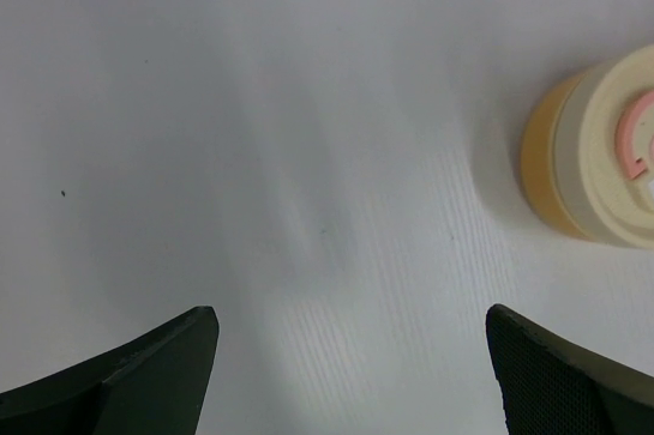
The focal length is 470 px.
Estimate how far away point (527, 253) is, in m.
0.323
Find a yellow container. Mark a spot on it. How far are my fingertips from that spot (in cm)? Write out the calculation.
Where the fingertips would meet: pixel (347, 317), depth ≈ 14.9 cm
Yellow container: pixel (622, 151), depth ≈ 25.4 cm
Ahead = object depth − fingertip depth = 25.4 − 14.9 = 10.5 cm
Right of the fingertips ≈ 15.1 cm
Down from the fingertips ≈ -7.7 cm
Straight-line distance = √(ahead² + right² + down²) = √(10.5² + 15.1² + (-7.7)²) = 19.9 cm
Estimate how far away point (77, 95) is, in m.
0.262
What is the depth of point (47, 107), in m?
0.260
